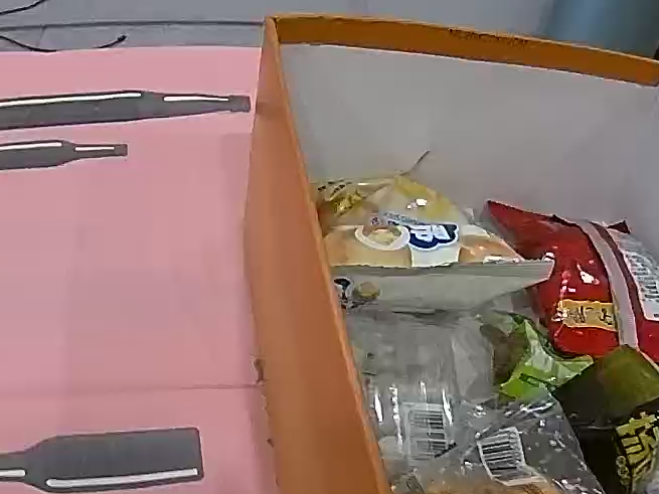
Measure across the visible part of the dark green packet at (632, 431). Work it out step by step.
Actual span ≈ 4.8 cm
Edges: (589, 364), (658, 471)
Span in the image = √((658 - 589)² + (471 - 364)²) = 127 px
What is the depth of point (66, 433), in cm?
26.7
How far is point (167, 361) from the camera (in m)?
0.298
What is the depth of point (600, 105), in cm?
34.6
